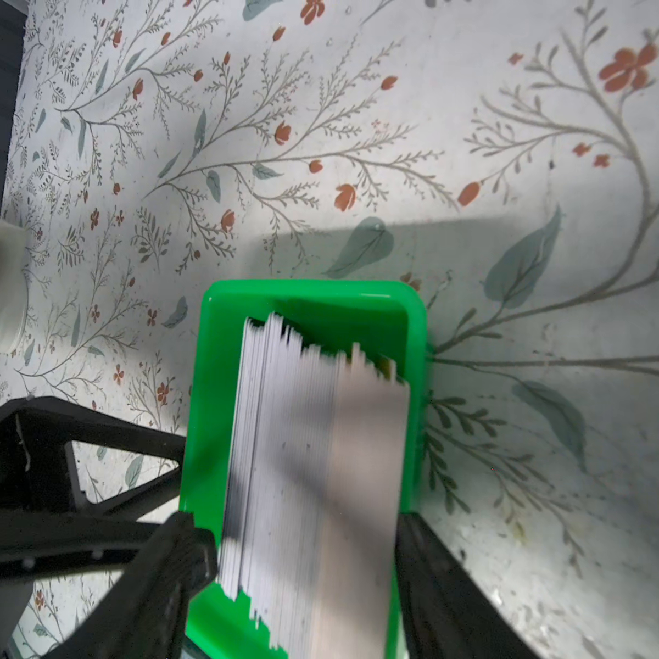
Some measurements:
How far does the hand need to go straight ahead to be even with the green tray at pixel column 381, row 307? Measure in inches. Answer in JSON.
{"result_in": 1.7}

Is the green tray within 0.9 in of the gripper's line of approach? Answer in JSON.
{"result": false}

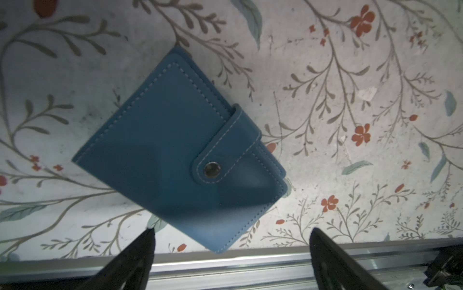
How far does the hand need to go straight ahead to be even with the metal snap stud at pixel column 213, row 166? Measure in inches. Answer in JSON.
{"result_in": 0.6}

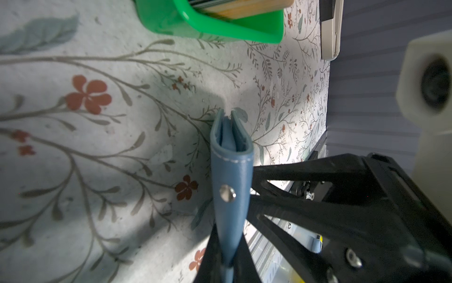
How far does the hand need to go straight ahead to be even with the small green tray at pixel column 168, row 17? Measure in inches. Answer in JSON.
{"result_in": 0.7}

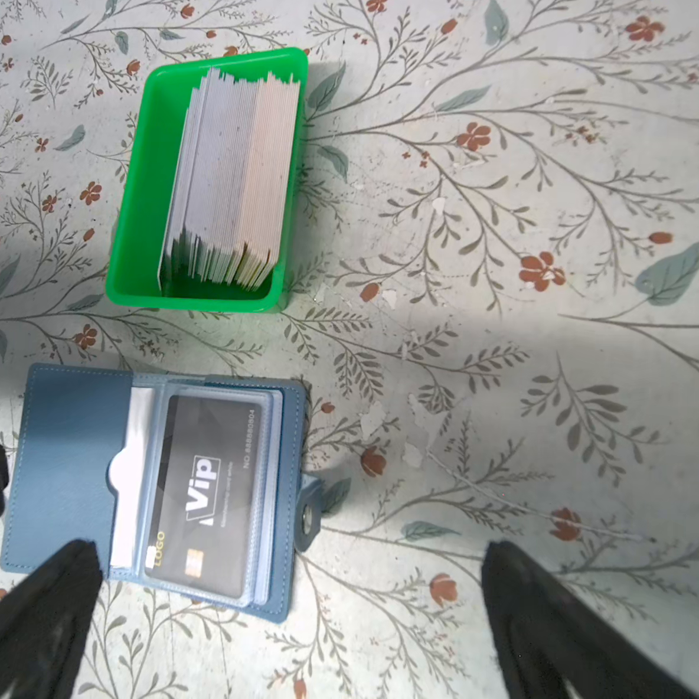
How far does the hand need to go straight ahead to be even with the small green plastic tray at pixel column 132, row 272? Measure in inches. Answer in JSON.
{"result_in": 5.6}

